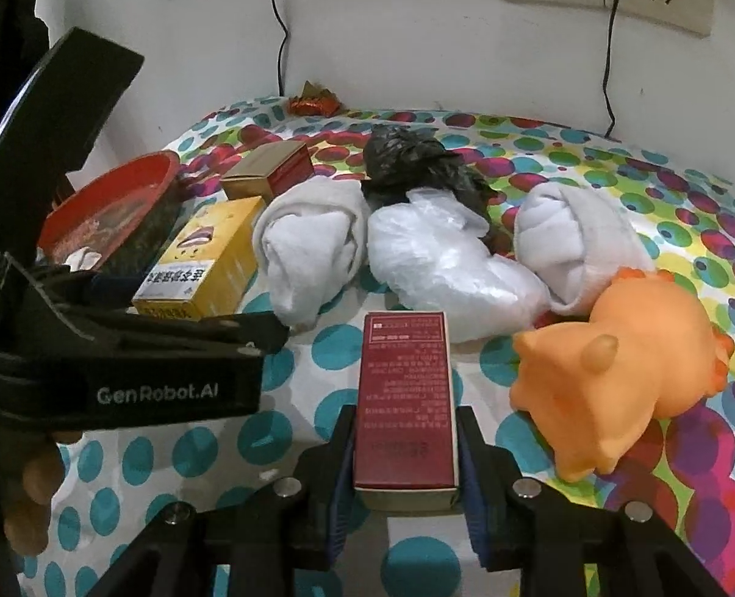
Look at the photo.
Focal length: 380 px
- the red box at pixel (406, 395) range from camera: 11cm.
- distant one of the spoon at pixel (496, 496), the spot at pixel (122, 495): Not visible.
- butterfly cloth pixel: Not in view.
